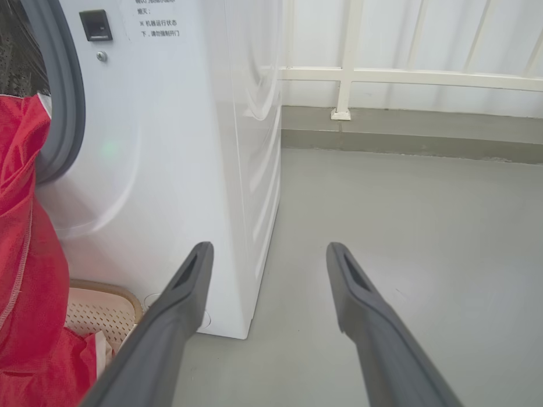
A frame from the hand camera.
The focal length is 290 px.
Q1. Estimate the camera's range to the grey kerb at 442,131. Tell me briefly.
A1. I'd say 93.9cm.

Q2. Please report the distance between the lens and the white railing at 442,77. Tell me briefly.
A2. The camera is 93.5cm from the white railing at 442,77.

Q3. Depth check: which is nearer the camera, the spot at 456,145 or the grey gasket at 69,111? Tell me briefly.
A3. the grey gasket at 69,111

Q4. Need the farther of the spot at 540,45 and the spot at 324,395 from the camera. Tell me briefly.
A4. It's the spot at 540,45.

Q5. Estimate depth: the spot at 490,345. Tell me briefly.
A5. The spot at 490,345 sits about 41.0cm away.

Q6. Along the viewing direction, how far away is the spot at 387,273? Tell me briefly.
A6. It's about 54.7cm away.

